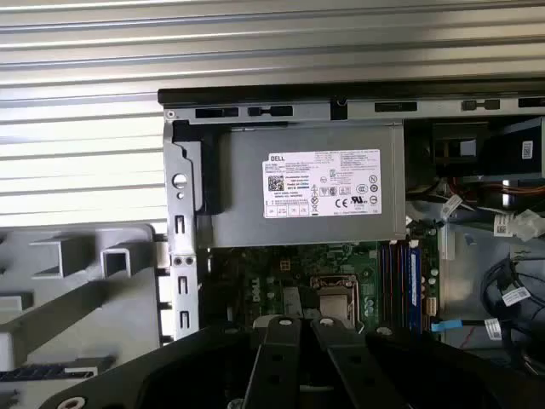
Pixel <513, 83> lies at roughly 21 cm from the camera.
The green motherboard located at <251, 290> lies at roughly 37 cm from the camera.
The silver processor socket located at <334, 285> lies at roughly 37 cm from the camera.
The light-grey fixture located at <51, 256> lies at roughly 37 cm from the camera.
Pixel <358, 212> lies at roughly 22 cm from the camera.
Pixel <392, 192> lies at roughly 22 cm from the camera.
